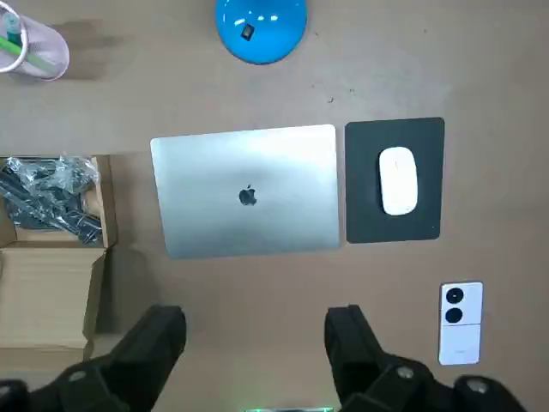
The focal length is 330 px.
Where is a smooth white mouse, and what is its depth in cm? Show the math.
Position in the image: (398, 180)
Opposite edges: (396, 146), (401, 214)
Apparent size = √((401 - 396)² + (214 - 146)²) = 68 px
Physical size ≈ 11.2 cm
Depth = focal length × physical size / apparent size = 330 × 11.2 / 68 = 54.4 cm
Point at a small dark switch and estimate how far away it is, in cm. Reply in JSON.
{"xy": [247, 33], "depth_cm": 48.2}
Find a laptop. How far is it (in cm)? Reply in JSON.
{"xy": [247, 192], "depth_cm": 56.6}
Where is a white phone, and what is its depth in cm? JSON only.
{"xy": [461, 322], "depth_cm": 61.2}
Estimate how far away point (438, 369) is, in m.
0.635
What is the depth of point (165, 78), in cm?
53.4
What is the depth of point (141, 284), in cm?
60.9
